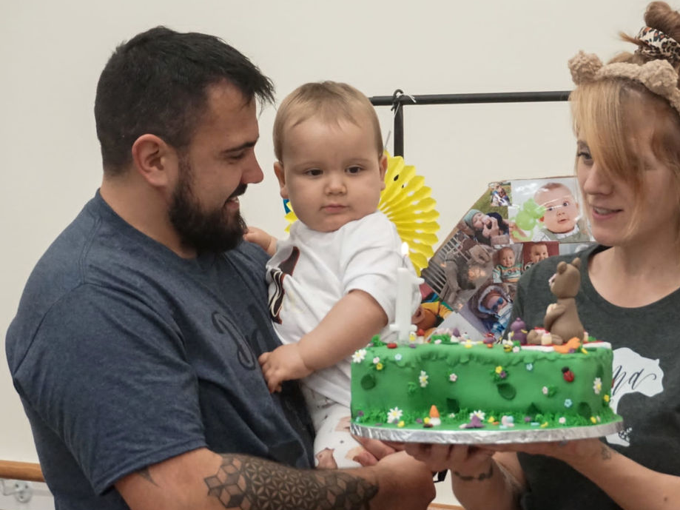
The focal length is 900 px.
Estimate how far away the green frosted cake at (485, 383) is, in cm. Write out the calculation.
Opposite edges: (351, 388), (611, 388)
Actual span ≈ 33.6 cm
Span in the image = 611 − 351 = 260 px
Depth = focal length × actual span / span in the image = 900 × 33.6 / 260 = 116.3 cm
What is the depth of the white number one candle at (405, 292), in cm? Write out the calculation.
Opposite edges: (408, 246), (396, 340)
Actual span ≈ 12.6 cm
Span in the image = √((408 − 396)² + (340 − 246)²) = 95 px
Depth = focal length × actual span / span in the image = 900 × 12.6 / 95 = 119.4 cm
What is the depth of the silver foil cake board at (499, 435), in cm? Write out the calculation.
Opposite edges: (352, 433), (615, 433)
Actual span ≈ 31.9 cm
Span in the image = 615 − 352 = 263 px
Depth = focal length × actual span / span in the image = 900 × 31.9 / 263 = 109.2 cm
